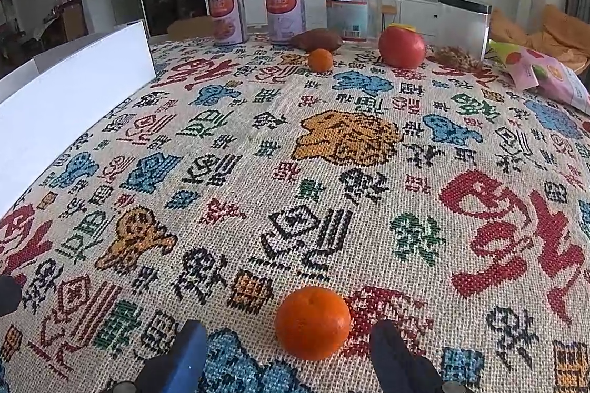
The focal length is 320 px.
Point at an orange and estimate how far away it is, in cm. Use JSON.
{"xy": [312, 321], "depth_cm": 12.9}
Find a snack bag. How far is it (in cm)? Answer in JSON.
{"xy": [532, 69], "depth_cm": 31.2}
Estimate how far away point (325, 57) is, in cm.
35.0
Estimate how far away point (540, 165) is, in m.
0.218
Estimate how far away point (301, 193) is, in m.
0.215
